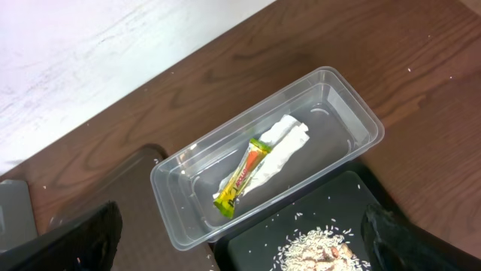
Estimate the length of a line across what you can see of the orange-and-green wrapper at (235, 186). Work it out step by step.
Actual size ≈ 13.4 cm
Edge pixels: (221, 213), (261, 143)
Size in the image = √((261 - 221)² + (213 - 143)²) = 81 px
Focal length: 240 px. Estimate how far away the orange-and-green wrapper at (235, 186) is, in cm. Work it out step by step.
Distance = focal length · actual size / size in the image = 240 · 13.4 / 81 = 39.7 cm
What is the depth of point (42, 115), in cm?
50.9
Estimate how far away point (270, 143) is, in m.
0.429
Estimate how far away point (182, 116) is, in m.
0.513
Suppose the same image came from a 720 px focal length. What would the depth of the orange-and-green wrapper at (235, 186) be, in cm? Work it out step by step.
Distance = focal length · actual size / size in the image = 720 · 13.4 / 81 = 119.1 cm
